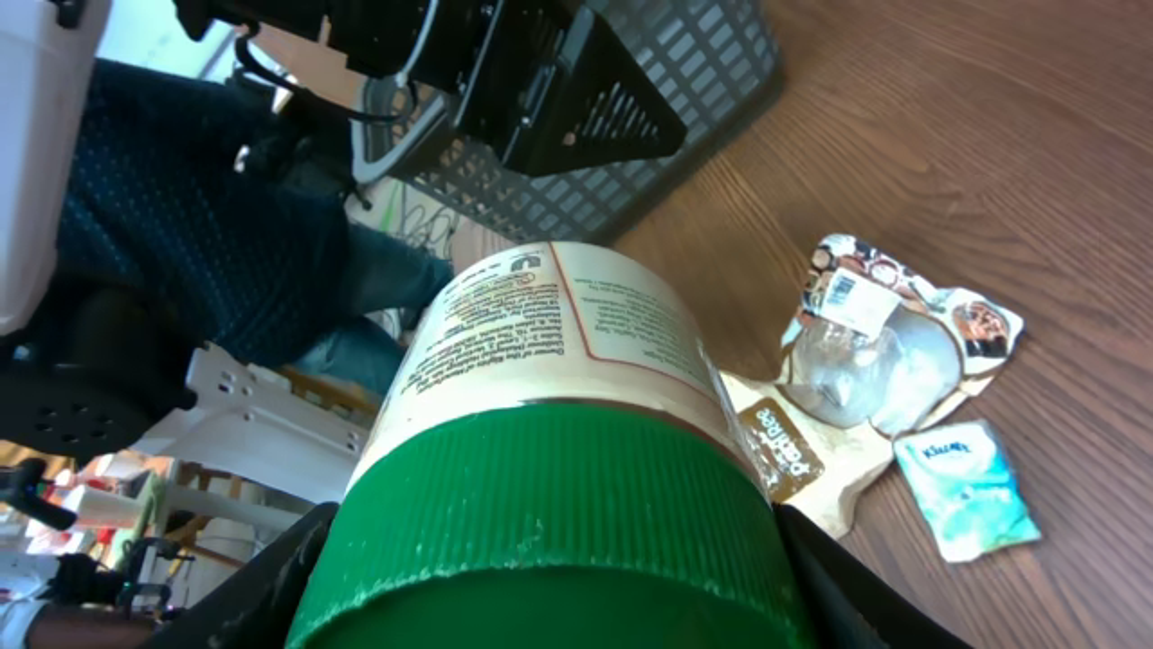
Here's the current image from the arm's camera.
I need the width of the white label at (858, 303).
48 millimetres
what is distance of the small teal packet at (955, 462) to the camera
348 millimetres
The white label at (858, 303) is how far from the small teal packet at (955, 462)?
125 millimetres
